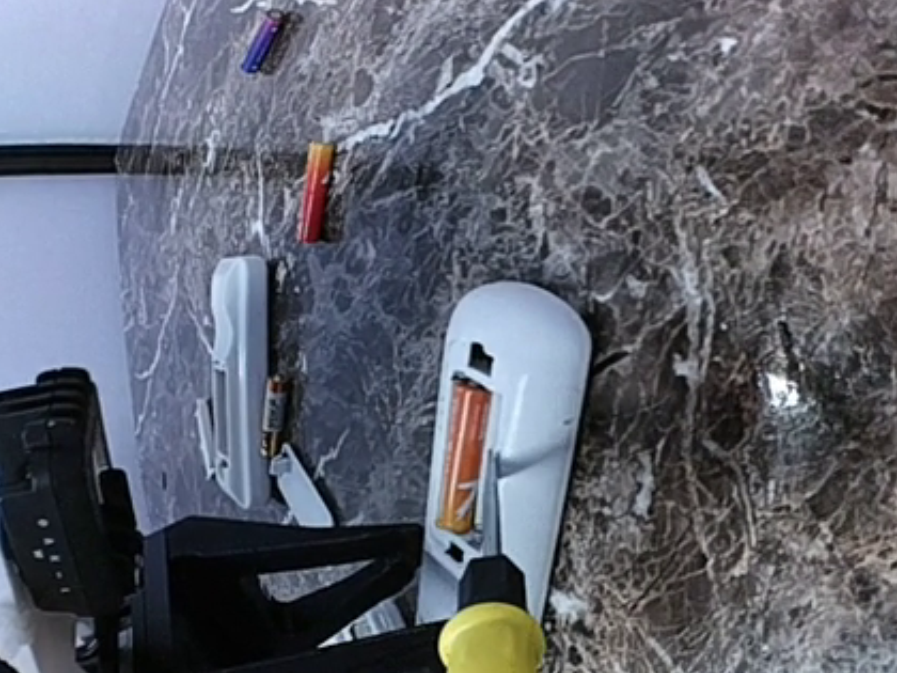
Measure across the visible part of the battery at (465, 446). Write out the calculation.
True size ≈ 4.3 cm
Edges: (455, 533), (473, 380)
Size in pixels = √((473 − 455)² + (533 − 380)²) = 154 px
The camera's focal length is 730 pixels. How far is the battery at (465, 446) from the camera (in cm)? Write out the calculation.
Depth = focal length × true size ÷ size in pixels = 730 × 4.3 ÷ 154 = 20.4 cm
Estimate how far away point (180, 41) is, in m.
0.50
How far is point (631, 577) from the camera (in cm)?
17.7
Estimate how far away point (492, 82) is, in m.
0.20
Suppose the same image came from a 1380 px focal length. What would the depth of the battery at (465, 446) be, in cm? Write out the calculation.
Depth = focal length × true size ÷ size in pixels = 1380 × 4.3 ÷ 154 = 38.5 cm
